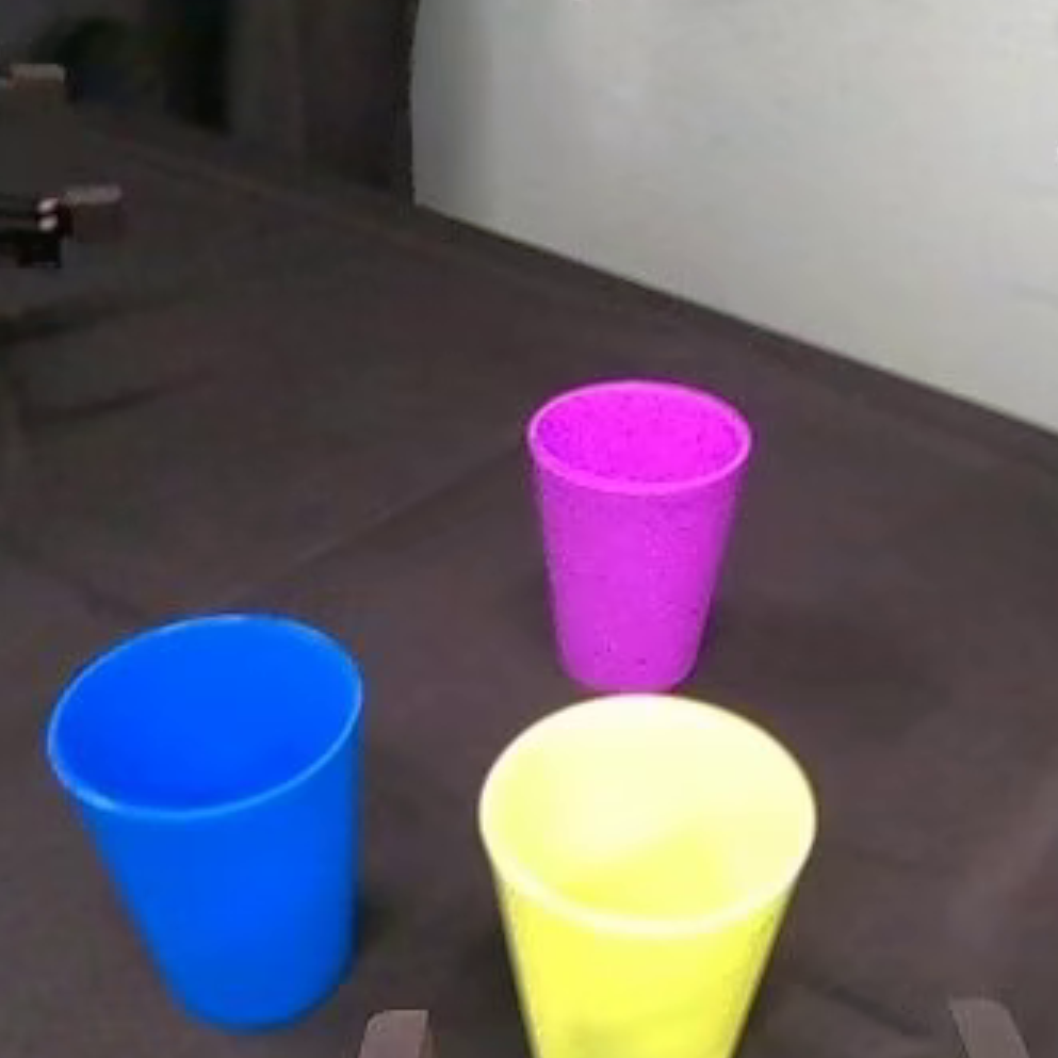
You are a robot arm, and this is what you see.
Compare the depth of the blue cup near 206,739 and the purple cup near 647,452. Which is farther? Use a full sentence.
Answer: Ranking the blue cup near 206,739 and the purple cup near 647,452 by depth, the farther comes out as the purple cup.
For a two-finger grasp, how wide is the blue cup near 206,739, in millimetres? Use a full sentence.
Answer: The width across the blue cup near 206,739 works out to 55mm.
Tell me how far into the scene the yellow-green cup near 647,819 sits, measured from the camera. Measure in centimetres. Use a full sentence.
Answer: Looking through the camera, the yellow-green cup near 647,819 is about 28.3cm away.
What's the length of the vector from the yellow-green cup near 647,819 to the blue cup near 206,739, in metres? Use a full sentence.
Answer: The Euclidean distance from the yellow-green cup near 647,819 to the blue cup near 206,739 measures 0.108m.
